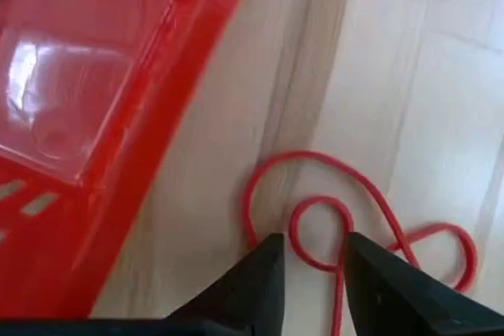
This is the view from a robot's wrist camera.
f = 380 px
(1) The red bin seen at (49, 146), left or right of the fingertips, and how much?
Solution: 7.4 cm left
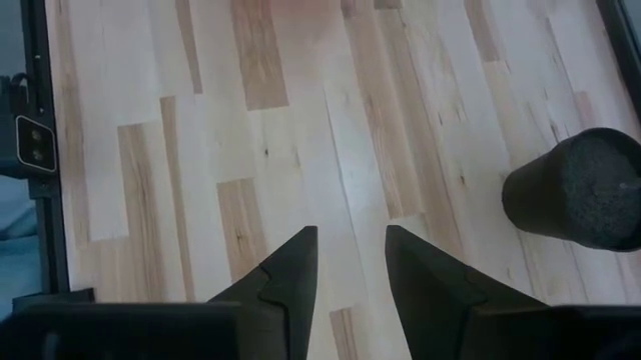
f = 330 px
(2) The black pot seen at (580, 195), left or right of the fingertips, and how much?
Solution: 24.2 cm right
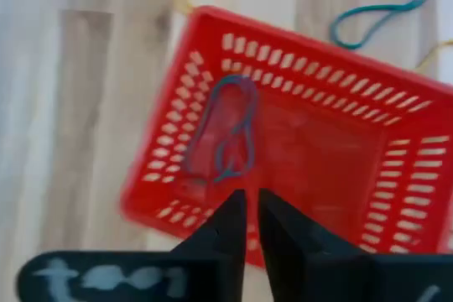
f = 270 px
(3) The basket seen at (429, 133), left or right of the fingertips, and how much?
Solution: 10.4 cm right
